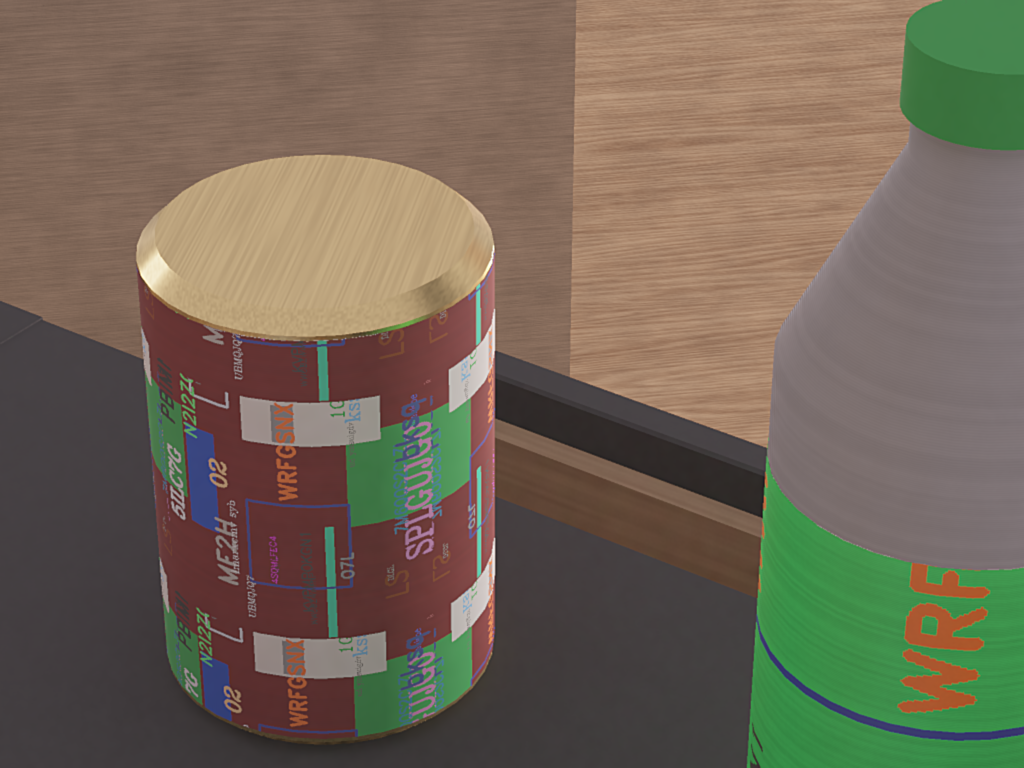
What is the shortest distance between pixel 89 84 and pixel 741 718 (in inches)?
63.02

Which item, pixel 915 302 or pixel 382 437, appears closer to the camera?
pixel 915 302

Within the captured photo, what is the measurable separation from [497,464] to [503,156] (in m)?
1.471

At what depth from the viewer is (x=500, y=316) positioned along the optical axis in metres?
2.300

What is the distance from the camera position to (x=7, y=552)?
0.656 m

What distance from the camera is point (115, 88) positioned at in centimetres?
213.3

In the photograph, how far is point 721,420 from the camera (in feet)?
9.850

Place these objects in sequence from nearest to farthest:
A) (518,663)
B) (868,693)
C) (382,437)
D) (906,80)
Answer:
(906,80) < (868,693) < (382,437) < (518,663)

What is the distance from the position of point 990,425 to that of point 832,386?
0.089ft

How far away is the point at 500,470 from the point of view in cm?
76.4

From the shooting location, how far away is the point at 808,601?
467mm

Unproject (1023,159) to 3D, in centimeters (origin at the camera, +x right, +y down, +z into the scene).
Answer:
(8.0, -3.5, 43.0)

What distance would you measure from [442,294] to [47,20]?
1606mm

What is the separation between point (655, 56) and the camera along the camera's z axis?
3.796m

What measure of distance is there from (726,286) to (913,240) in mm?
2823

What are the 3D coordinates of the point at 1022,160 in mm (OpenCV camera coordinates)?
(80, -35, 430)

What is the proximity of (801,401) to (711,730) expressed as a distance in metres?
0.165

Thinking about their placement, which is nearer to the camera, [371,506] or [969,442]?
[969,442]

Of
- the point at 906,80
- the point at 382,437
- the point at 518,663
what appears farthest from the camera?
the point at 518,663

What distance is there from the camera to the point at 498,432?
0.762 meters

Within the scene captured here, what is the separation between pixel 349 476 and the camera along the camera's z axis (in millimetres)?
554

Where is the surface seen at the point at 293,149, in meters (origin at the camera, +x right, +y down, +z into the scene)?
(-0.175, -0.188, 2.186)

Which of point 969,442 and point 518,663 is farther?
point 518,663
